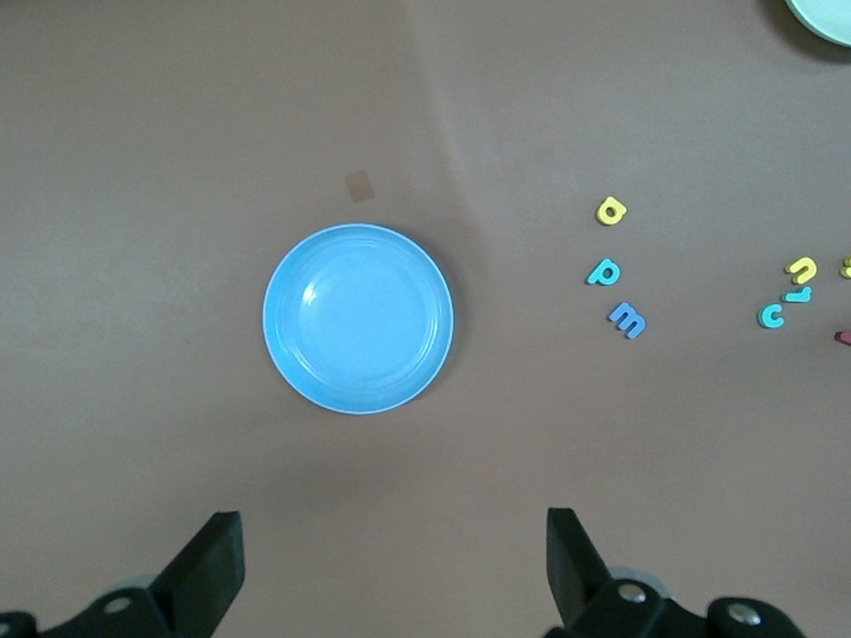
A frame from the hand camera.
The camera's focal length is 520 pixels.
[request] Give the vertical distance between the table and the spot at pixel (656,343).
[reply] 0 centimetres
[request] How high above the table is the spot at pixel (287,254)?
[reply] 3 centimetres
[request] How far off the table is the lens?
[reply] 55 centimetres
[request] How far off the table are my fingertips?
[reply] 40 centimetres
